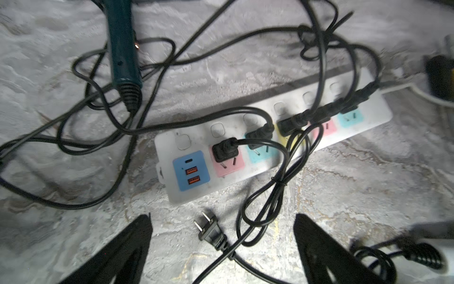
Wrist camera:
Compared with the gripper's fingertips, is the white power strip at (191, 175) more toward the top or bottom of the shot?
The white power strip at (191, 175) is closer to the top edge than the gripper's fingertips.
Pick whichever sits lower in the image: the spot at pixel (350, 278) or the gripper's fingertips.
The spot at pixel (350, 278) is lower in the image.
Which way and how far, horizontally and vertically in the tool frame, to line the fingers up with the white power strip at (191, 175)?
Go 3.5 centimetres left and 2.8 centimetres down.
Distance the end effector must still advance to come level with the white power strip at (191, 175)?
7.4 centimetres ahead.
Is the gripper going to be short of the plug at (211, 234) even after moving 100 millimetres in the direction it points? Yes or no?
No.
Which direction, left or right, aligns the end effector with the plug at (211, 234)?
Left, that's it.
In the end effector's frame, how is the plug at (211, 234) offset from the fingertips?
Move 1.3 centimetres left, 8.4 centimetres down and 4.8 centimetres forward.
